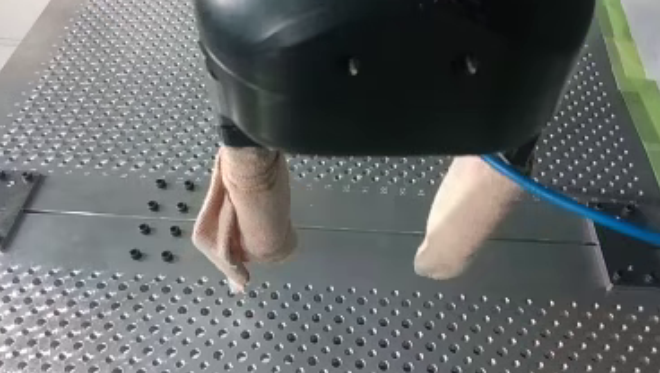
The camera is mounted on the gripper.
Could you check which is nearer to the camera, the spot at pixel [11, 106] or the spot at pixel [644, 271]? spot at pixel [644, 271]
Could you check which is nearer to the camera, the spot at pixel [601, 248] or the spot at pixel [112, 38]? spot at pixel [601, 248]
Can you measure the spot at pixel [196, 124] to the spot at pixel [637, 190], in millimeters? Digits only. 493
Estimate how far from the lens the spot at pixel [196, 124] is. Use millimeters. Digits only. 644
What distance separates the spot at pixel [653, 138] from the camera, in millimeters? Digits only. 631
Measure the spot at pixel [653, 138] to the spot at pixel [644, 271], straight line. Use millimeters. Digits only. 197
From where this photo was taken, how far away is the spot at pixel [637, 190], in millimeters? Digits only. 579
